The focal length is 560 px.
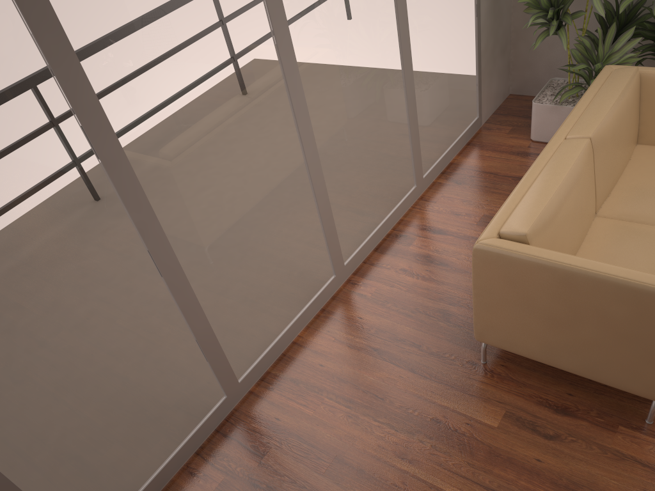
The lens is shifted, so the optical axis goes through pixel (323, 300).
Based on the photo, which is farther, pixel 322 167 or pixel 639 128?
pixel 639 128

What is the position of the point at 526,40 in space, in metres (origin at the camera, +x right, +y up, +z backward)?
(1.64, 2.10, -4.56)

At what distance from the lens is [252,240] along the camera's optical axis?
2785 millimetres

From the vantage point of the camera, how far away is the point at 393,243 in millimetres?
3792

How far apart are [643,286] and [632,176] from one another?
1351 mm

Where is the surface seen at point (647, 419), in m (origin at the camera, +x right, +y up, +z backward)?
(1.44, -0.53, -2.51)

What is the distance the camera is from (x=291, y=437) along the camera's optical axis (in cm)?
285

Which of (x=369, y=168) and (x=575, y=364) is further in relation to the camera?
(x=369, y=168)

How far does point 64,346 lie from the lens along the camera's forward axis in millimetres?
2112

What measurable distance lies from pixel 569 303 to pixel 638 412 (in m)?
0.70

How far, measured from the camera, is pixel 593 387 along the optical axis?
271 centimetres

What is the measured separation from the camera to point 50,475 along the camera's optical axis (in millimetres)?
2230

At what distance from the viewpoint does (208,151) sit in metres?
2.40

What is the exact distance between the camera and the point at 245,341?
2968mm

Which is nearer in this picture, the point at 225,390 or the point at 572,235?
the point at 572,235

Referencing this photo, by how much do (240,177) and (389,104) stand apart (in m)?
1.30

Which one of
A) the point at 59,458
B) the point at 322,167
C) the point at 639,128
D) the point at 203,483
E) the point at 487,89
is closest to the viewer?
the point at 59,458

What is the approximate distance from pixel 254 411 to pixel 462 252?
1.64 metres

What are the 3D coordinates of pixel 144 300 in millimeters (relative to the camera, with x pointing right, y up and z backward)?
(-745, -2, -2356)

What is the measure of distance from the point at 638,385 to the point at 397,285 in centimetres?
147

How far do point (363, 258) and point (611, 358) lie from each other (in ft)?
5.58

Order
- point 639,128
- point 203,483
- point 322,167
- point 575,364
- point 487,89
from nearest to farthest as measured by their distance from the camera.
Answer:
point 575,364 → point 203,483 → point 322,167 → point 639,128 → point 487,89

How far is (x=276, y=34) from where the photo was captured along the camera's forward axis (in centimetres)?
251
